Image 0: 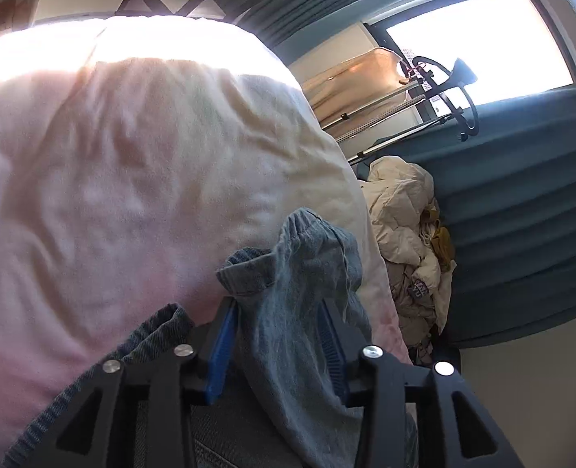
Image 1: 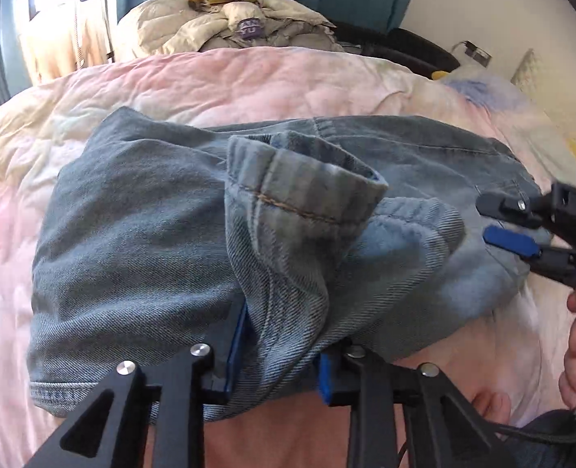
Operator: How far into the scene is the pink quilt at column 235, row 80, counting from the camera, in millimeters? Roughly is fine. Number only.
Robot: 318
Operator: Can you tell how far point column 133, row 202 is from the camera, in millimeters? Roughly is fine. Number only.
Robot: 117
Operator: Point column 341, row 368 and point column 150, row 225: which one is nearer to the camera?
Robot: point column 341, row 368
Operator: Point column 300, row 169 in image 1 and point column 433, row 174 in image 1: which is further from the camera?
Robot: point column 433, row 174 in image 1
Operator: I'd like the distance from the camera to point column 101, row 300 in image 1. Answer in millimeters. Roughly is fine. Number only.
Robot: 86
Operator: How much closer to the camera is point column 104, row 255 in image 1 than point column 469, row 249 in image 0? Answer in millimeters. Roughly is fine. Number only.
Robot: 1135
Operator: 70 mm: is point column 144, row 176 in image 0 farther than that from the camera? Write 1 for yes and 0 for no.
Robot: 1
